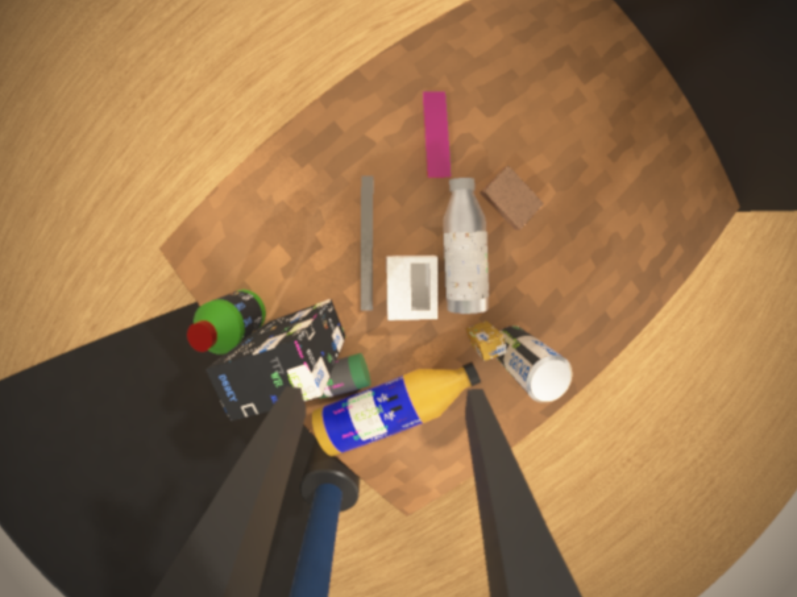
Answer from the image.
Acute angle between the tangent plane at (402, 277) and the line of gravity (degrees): 90
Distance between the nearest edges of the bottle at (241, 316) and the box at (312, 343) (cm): 0.5
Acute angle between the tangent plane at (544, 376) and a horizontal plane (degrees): 0
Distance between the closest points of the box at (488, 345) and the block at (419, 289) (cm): 4.7
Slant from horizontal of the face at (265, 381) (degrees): 0
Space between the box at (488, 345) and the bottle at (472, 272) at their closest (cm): 2.4
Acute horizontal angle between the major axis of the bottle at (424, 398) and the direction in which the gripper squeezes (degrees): 23
